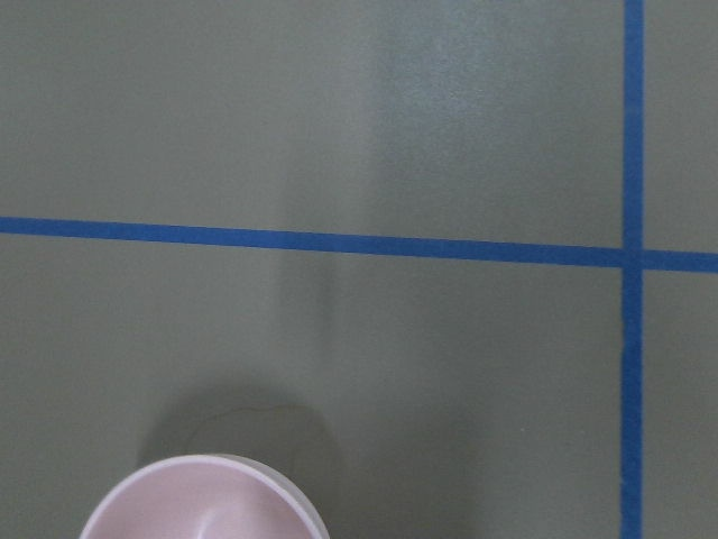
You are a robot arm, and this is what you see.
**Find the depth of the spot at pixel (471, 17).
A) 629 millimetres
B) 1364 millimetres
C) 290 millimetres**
C

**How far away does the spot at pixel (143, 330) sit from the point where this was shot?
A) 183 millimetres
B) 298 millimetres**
B

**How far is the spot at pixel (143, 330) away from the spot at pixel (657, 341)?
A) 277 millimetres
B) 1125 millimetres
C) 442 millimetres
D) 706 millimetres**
A

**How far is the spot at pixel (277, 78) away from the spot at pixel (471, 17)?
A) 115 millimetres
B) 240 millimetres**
A

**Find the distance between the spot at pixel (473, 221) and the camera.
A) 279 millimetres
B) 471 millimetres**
A

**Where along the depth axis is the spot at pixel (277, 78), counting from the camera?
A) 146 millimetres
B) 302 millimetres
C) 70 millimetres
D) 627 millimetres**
B

